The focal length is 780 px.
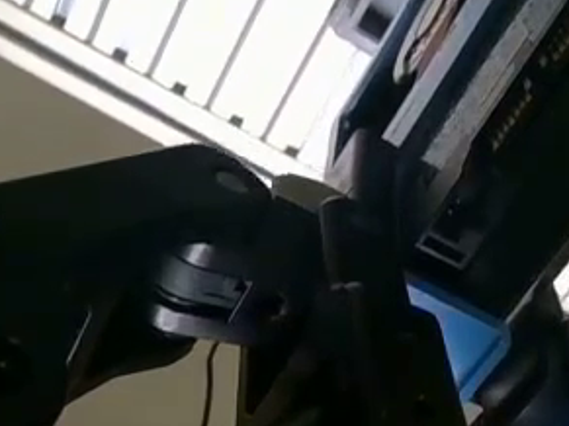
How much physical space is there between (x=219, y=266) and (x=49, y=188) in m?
0.023

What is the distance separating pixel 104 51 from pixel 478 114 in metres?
0.414

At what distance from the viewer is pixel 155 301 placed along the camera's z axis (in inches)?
4.09

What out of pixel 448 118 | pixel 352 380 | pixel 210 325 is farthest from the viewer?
pixel 448 118

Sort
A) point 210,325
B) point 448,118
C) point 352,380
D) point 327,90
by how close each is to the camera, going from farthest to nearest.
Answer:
point 327,90 → point 448,118 → point 210,325 → point 352,380

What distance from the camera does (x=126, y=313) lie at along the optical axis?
0.334 feet

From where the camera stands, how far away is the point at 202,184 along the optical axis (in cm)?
10.8

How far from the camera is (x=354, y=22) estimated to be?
454 mm

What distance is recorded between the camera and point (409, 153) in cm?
14.6

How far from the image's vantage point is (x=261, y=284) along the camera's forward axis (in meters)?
0.108

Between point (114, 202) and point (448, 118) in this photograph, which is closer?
point (114, 202)

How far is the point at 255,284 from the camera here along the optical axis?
0.353 ft

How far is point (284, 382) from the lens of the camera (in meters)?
0.101

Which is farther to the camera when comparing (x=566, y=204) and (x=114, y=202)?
(x=566, y=204)

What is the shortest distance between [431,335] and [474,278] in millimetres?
37

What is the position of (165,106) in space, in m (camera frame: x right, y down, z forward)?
(-0.074, -0.067, 0.512)

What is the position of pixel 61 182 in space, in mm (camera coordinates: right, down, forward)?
(-26, -4, 99)

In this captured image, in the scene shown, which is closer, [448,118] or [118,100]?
[448,118]

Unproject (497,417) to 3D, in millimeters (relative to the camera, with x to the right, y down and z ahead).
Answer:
(35, 34, 123)

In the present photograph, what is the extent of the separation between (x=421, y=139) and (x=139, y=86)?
0.388 m

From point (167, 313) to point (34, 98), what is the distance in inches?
49.52

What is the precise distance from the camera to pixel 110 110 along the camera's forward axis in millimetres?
517
